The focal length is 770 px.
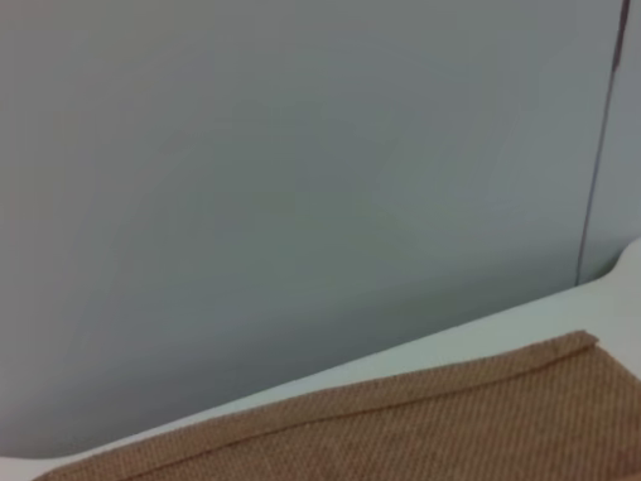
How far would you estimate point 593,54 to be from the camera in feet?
1.363

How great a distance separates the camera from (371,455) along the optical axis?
0.316 meters

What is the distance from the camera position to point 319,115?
1.175 feet

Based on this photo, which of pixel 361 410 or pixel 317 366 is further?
pixel 317 366

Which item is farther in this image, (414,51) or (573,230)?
(573,230)

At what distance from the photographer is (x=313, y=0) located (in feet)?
1.083

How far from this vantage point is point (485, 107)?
400mm

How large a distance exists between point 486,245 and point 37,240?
0.248 metres

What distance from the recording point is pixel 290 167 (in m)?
0.366

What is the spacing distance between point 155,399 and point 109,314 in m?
0.062

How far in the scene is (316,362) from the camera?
17.13 inches

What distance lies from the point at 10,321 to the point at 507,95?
26.7 centimetres

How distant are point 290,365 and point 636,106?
0.798 ft

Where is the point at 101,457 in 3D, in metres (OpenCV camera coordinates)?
(-0.088, 0.087, 0.305)

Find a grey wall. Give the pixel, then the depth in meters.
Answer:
(270, 140), 0.353 meters

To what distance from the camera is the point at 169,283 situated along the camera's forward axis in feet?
1.207

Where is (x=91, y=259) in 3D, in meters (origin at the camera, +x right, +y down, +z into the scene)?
(-0.103, 0.009, 0.343)
